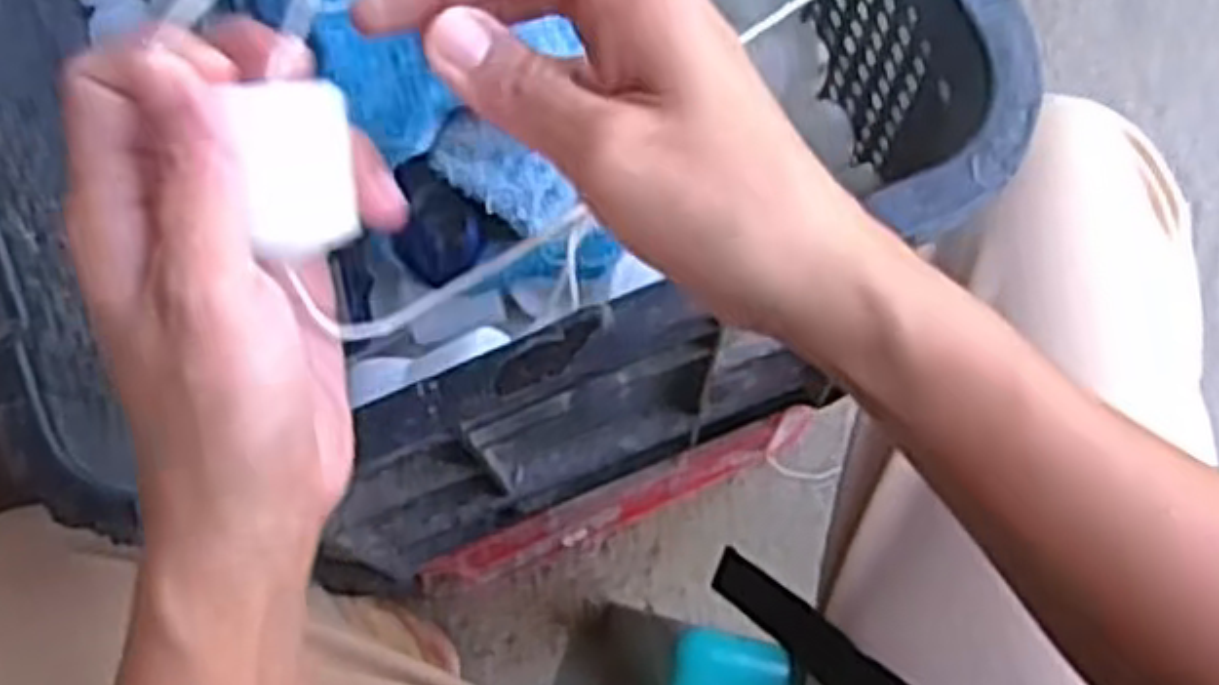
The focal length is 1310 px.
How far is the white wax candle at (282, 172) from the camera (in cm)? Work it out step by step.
Edges: (276, 79), (318, 260)
True span ≈ 4.8 cm
Apparent span = √((318 - 276)² + (260 - 79)²) = 186 px
Depth = focal length · true span / apparent span = 1310 · 4.8 / 186 = 33.8 cm
